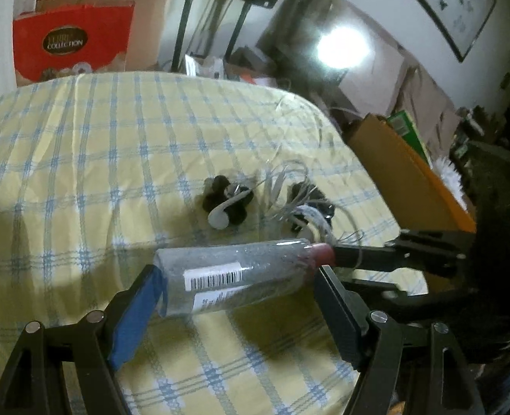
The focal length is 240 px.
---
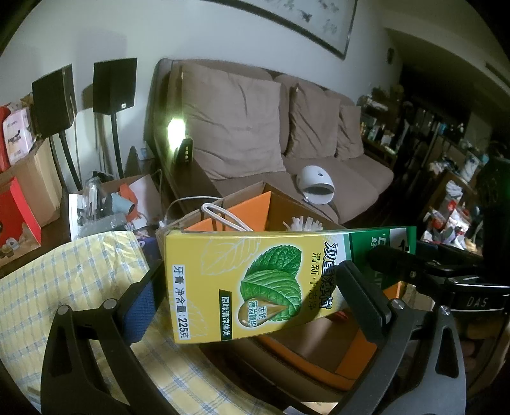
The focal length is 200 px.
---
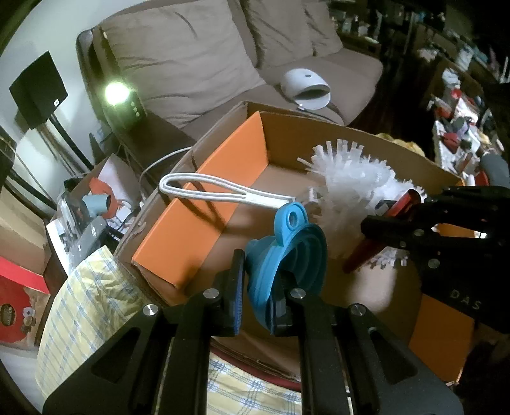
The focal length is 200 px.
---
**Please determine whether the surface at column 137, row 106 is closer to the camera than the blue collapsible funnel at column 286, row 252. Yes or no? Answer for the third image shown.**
No.

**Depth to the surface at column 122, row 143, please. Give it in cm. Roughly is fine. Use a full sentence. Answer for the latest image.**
From the lens, the surface at column 122, row 143 is about 35 cm away.

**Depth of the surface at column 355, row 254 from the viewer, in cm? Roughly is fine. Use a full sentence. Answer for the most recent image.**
The surface at column 355, row 254 has a depth from the camera of 15 cm.

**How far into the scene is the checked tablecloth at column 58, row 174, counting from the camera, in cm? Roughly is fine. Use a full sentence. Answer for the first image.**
Seen from the camera, the checked tablecloth at column 58, row 174 lies at a depth of 15 cm.

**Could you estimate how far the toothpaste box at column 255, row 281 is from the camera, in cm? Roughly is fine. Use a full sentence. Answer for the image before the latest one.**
Seen from the camera, the toothpaste box at column 255, row 281 lies at a depth of 9 cm.

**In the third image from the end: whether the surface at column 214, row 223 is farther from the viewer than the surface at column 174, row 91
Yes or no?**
No.

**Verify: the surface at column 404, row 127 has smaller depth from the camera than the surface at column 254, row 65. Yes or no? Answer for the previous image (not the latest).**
No.

